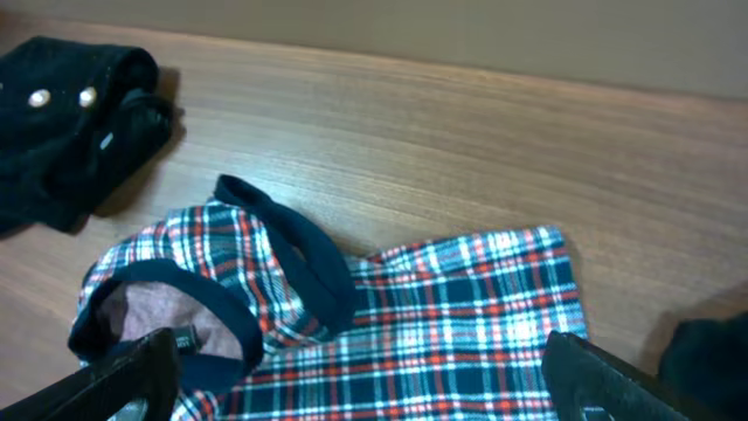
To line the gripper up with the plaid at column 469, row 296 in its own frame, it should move 0.078 m to the right and 0.118 m down.
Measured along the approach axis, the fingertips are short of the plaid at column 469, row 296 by 0.175 m.
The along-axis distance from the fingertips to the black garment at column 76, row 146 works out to 0.313 m.
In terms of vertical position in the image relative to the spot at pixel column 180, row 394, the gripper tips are further up.
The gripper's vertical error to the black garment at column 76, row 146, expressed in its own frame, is 0.033 m down.
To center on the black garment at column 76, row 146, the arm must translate left.
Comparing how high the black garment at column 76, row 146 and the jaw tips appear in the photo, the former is higher.
